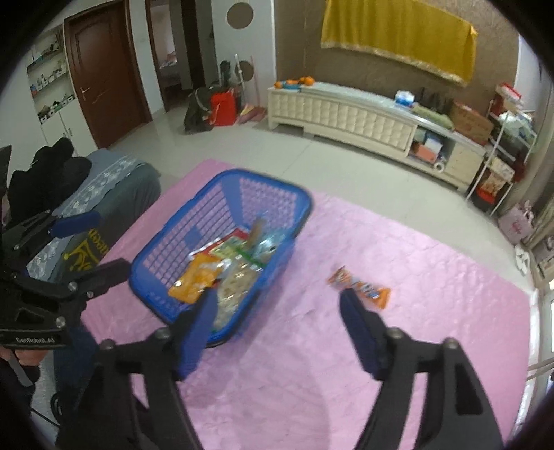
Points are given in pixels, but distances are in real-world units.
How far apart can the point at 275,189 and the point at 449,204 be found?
4.622 ft

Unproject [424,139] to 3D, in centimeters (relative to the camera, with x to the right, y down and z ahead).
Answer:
(103.7, -68.1, 112.1)

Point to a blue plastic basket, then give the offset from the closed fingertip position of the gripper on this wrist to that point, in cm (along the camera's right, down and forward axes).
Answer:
(228, 174), offset (-8.9, -14.4, 22.7)

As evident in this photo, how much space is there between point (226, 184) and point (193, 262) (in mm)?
149

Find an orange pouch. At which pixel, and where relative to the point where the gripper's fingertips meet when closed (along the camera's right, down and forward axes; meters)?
[197,277], offset (-0.126, 0.027, 0.176)

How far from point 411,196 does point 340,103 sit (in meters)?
0.786

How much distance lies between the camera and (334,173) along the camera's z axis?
1258 millimetres

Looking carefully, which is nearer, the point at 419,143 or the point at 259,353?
the point at 259,353

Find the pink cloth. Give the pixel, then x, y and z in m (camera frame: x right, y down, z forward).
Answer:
[432, 262], at (0.335, 0.059, 0.368)

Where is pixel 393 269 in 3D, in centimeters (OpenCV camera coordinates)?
(22.5, 6.6, 36.9)

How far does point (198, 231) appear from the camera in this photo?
346 millimetres

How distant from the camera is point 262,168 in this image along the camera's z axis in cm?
130.8

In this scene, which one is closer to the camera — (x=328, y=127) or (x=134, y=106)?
(x=328, y=127)

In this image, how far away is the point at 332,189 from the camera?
3.851ft

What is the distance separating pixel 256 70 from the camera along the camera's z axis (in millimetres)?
1532

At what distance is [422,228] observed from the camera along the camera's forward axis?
0.990m

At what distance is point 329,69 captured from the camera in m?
1.310

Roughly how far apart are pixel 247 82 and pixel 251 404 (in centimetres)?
225.9

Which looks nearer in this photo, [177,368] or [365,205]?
[177,368]

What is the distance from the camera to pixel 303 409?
23.1cm
